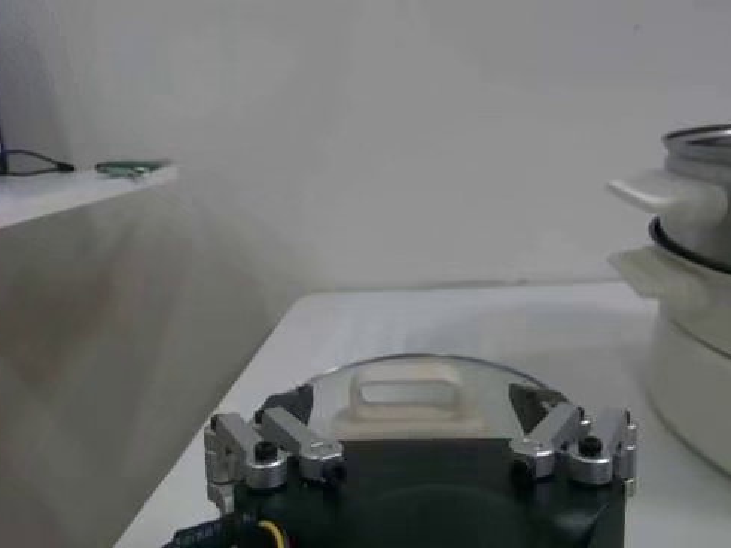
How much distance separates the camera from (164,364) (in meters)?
0.823

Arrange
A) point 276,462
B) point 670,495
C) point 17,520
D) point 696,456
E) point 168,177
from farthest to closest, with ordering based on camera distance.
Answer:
point 17,520, point 168,177, point 696,456, point 670,495, point 276,462

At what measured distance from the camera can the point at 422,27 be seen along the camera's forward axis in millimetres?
611

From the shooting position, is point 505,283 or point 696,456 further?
point 505,283

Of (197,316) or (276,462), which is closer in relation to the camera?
(276,462)

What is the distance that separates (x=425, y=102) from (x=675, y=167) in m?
0.369

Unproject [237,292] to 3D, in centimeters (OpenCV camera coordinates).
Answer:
(-19.7, 2.9, 76.5)

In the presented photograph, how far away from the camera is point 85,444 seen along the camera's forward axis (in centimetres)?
90.4

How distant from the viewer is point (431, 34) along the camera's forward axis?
0.611 m

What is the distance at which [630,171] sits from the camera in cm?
62.2

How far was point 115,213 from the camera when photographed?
29.74 inches

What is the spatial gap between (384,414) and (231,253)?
0.450m

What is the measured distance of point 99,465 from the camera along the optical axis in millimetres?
915

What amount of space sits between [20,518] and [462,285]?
997 millimetres

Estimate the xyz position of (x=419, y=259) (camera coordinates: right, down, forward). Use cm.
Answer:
(7.8, -2.0, 70.5)

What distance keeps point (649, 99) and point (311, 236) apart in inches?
18.85

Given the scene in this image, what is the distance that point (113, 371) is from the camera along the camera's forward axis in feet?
2.763

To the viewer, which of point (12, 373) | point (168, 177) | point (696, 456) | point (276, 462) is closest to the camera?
point (276, 462)

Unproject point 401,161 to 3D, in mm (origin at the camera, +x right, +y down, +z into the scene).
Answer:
(49, -152, 666)

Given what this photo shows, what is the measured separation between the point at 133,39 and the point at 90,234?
0.296 m

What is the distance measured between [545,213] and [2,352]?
3.027ft

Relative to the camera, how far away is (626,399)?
0.417m
